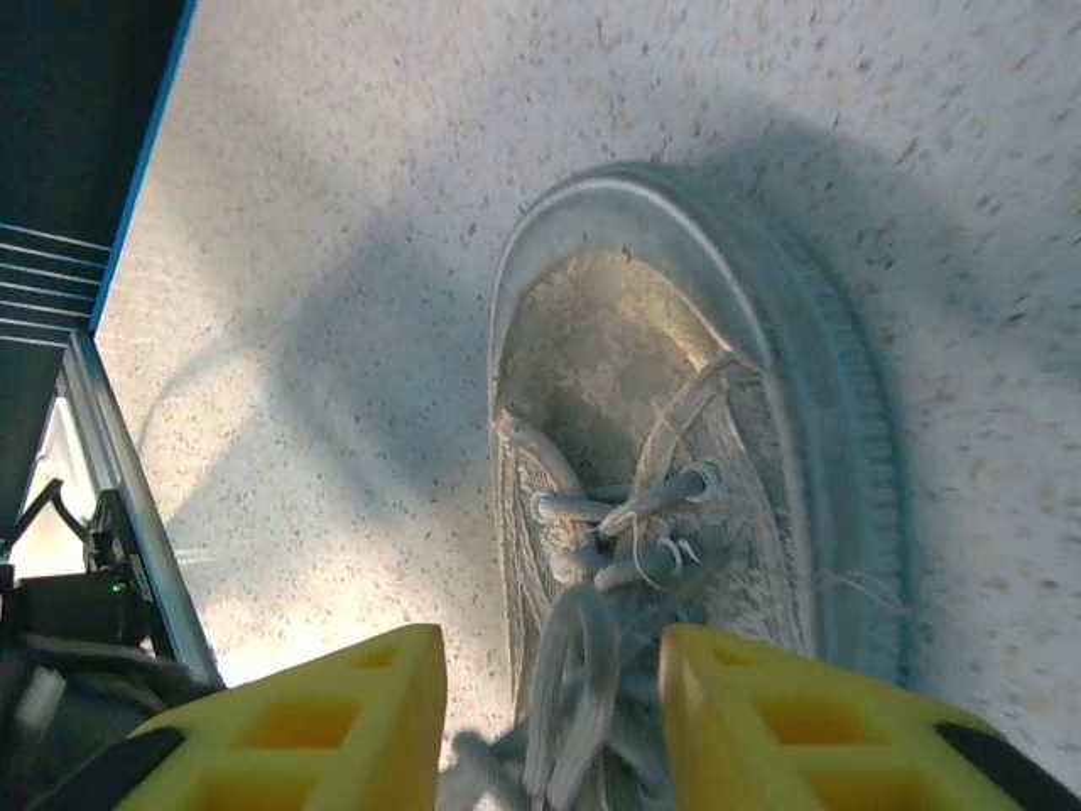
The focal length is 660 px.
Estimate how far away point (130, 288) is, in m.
0.54
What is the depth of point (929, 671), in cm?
15.2
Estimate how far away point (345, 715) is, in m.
0.07
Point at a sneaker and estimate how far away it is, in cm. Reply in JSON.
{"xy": [693, 455], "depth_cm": 14.6}
